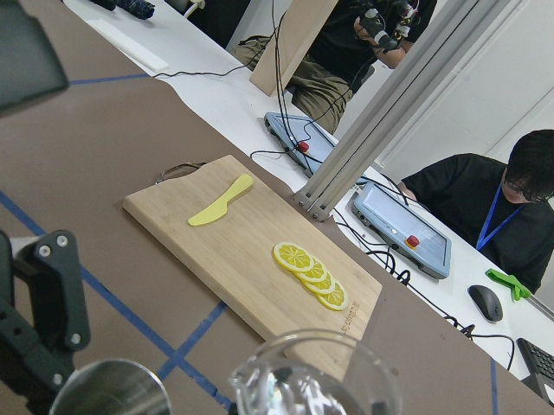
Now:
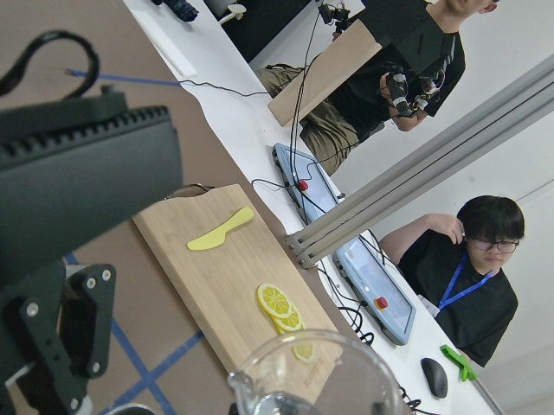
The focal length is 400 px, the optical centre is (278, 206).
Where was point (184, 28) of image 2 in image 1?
[145, 26]
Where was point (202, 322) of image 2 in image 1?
[221, 292]
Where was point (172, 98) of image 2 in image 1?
[144, 88]
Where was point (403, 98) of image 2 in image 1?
[383, 32]
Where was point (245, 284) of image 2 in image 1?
[258, 247]
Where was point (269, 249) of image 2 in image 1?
[277, 210]
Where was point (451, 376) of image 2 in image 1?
[503, 298]
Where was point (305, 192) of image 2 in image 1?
[307, 152]
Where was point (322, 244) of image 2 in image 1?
[330, 192]
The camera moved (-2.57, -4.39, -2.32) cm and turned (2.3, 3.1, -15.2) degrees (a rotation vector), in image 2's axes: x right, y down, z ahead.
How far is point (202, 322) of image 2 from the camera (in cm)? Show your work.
Match in image 1: (221, 292)
Lens distortion: small
Corrected for the turn = (221, 292) rotated by (-2.3, -3.1, 15.2) degrees = (175, 289)
Shift in y = 289 - 322 = -33 px
Pixels from centre = 289 - 206 = 83 px
Depth = (focal length · move down - pixels from centre · move ahead) / shift = (400 · (-4.39) - 83 · (-2.32)) / (-33) = (-1756 - (-192.56)) / (-33) = -1563.44 / (-33) = 47.4 cm
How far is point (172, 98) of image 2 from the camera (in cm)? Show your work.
Match in image 1: (144, 88)
Lens distortion: small
Corrected for the turn = (144, 88) rotated by (-2.3, -3.1, 15.2) degrees = (156, 69)
Shift in y = 69 - 98 = -29 px
Pixels from centre = 69 - 206 = -137 px
Depth = (focal length · move down - pixels from centre · move ahead) / shift = (400 · (-4.39) - (-137) · (-2.32)) / (-29) = (-1756 - 317.84) / (-29) = -2073.84 / (-29) = 71.5 cm
